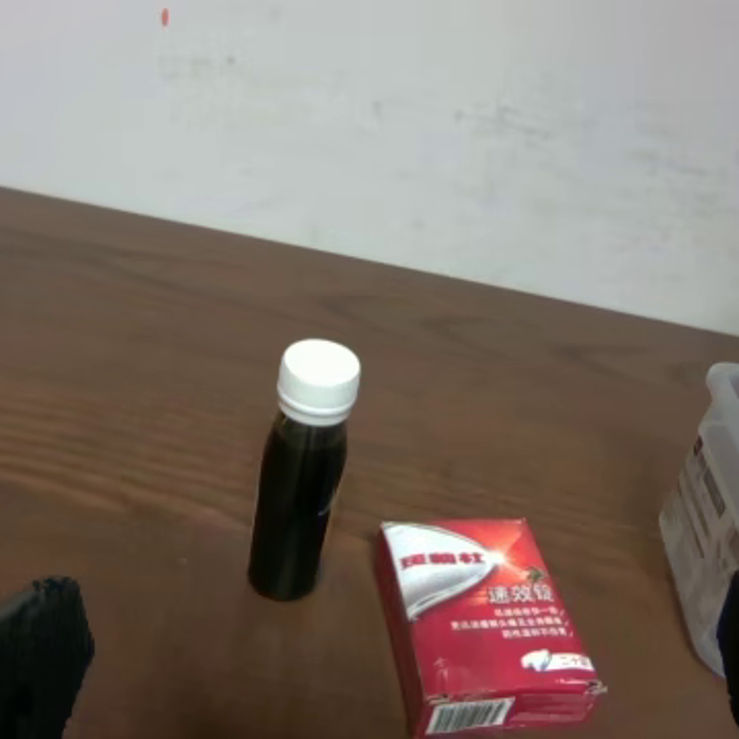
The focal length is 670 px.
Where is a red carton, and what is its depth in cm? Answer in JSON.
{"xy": [495, 668], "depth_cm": 24.4}
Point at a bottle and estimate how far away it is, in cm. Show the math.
Pixel: (304, 460)
Edges: (264, 462), (338, 477)
Span in the image = sqrt((338 - 264)^2 + (477 - 462)^2) = 76 px
Real span: about 2.9 cm
Distance = focal length * real span / span in the image = 670 * 2.9 / 76 = 25.6 cm
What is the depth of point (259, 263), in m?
0.553
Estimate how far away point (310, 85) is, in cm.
52.0
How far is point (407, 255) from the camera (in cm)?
59.1
